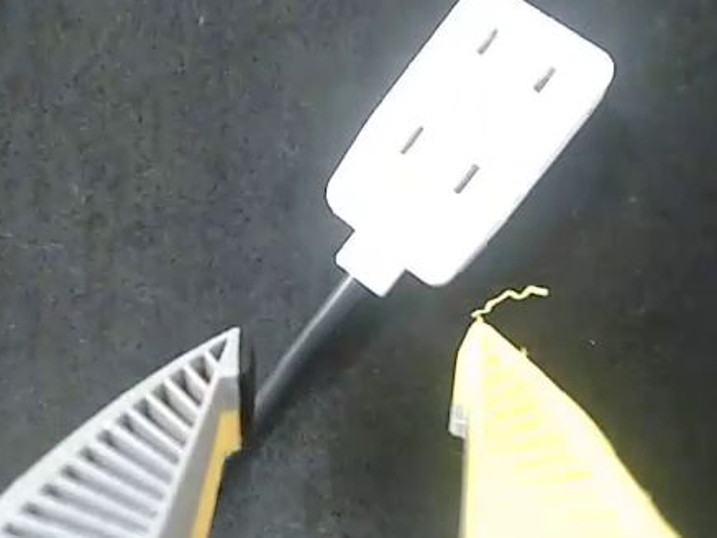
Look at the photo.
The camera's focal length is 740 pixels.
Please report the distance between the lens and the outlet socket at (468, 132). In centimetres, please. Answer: 13.0 centimetres.
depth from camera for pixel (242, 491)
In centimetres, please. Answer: 15.0 centimetres.
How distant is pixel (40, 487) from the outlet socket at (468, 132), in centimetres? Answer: 8.7 centimetres.
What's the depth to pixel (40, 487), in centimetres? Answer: 8.8 centimetres.
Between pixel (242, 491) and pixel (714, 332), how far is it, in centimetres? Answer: 9.4 centimetres.
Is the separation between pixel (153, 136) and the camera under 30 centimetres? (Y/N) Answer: Y.
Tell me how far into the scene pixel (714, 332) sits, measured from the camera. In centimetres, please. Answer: 14.2 centimetres.
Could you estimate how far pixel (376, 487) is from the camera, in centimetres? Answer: 14.7 centimetres.
